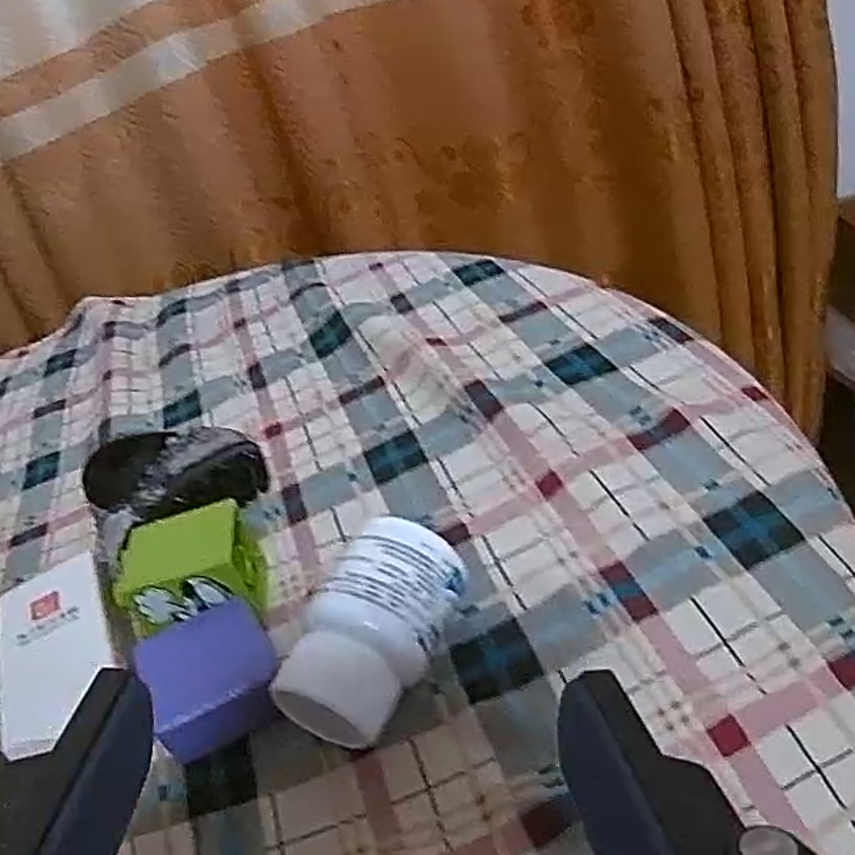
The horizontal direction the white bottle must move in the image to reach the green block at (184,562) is left.
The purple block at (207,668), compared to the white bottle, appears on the left side in the image.
